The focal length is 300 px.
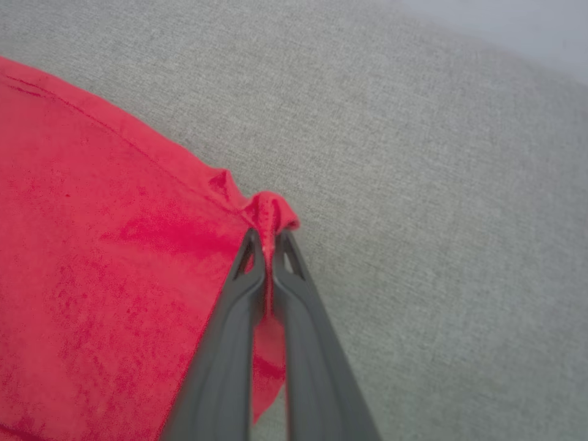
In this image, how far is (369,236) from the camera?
0.543ft

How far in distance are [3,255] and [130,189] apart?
7.2 centimetres

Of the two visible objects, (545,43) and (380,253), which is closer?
(380,253)

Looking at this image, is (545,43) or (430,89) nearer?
(430,89)

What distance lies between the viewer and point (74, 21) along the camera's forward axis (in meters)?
0.187

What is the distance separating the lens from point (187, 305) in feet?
0.466

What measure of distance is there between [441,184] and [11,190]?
0.799 feet

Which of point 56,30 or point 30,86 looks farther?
point 56,30

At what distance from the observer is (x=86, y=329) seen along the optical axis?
0.133 meters

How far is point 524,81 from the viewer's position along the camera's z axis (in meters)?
0.228

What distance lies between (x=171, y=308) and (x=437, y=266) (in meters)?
0.139

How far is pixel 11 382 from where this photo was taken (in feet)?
0.400

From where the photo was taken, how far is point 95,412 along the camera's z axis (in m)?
0.124

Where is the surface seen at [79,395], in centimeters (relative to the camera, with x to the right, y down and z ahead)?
(-9.7, 8.0, 12.5)

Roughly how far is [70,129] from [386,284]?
19.8 centimetres

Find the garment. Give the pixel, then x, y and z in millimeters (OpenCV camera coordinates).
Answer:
(27, 214), at (-143, -3, 144)

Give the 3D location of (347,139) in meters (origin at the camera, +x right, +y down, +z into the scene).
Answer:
(0.032, -0.049, 0.182)

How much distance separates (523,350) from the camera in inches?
6.34
